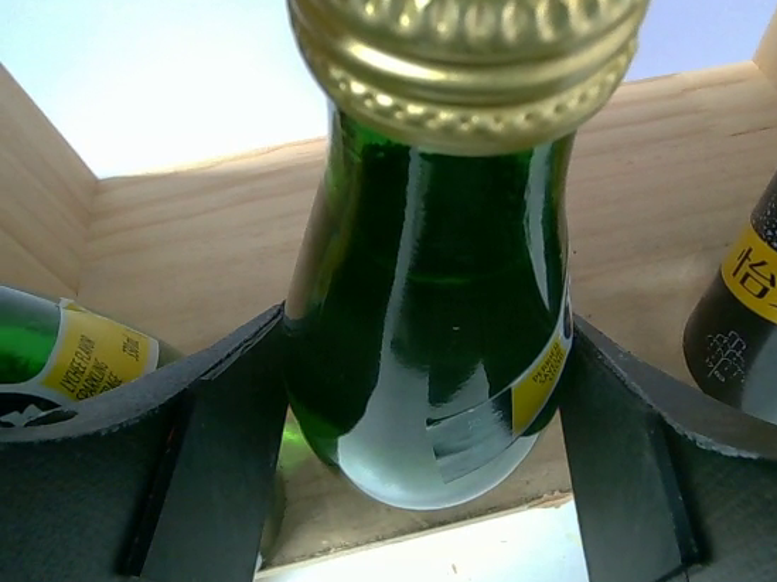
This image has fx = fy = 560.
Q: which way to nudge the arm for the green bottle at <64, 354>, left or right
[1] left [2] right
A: 1
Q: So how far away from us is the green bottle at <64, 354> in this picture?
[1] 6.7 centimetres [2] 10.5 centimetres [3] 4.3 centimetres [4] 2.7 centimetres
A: 2
